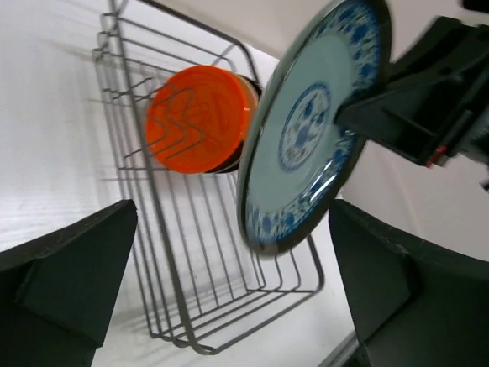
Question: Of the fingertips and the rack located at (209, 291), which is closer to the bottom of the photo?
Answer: the rack located at (209, 291)

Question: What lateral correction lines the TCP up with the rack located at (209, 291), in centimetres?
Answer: left 3.9 centimetres

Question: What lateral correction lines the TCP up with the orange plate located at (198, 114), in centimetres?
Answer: left 5.2 centimetres

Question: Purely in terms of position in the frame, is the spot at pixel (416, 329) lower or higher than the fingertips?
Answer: lower

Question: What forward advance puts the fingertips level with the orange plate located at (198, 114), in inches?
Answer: 9.9 inches

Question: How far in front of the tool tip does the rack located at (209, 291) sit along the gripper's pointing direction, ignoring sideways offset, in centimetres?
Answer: 7.1 centimetres

